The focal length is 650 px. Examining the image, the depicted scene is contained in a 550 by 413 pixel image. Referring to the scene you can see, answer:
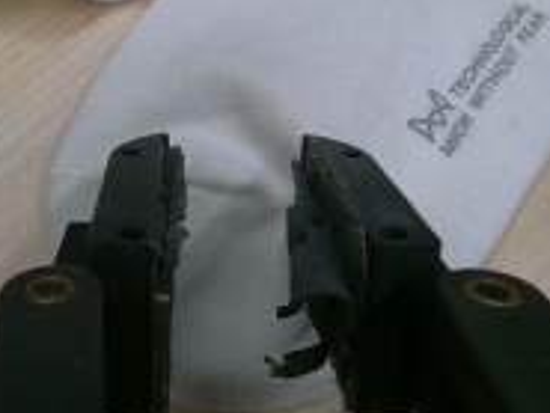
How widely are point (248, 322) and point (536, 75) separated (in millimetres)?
85

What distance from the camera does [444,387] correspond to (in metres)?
0.071

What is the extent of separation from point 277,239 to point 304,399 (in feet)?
0.092

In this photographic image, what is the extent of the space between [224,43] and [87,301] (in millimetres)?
79

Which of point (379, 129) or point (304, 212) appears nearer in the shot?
point (304, 212)

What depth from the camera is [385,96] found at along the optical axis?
133mm

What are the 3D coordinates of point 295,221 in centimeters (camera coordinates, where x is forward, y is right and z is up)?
(8.8, 0.2, -0.2)

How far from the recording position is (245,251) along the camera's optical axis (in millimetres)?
103

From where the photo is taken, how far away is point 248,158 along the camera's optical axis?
10.7cm

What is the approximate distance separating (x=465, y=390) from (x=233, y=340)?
0.045 m

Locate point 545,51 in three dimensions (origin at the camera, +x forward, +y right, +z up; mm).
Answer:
(145, 57, 33)

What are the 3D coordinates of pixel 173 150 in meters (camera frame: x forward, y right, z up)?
(0.092, -0.015, 0.008)

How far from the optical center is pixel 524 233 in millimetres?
130

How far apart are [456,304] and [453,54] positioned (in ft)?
0.276

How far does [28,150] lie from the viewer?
11.5cm

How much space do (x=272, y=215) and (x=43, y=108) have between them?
50 mm

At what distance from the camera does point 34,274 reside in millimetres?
66

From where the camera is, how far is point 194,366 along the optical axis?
0.348ft

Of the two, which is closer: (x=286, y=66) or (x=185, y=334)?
(x=185, y=334)

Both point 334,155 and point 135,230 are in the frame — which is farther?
point 334,155

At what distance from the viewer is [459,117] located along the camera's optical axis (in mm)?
135

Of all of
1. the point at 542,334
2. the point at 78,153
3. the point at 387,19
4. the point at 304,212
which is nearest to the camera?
the point at 542,334

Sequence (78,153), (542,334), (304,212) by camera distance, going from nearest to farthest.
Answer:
(542,334) → (304,212) → (78,153)
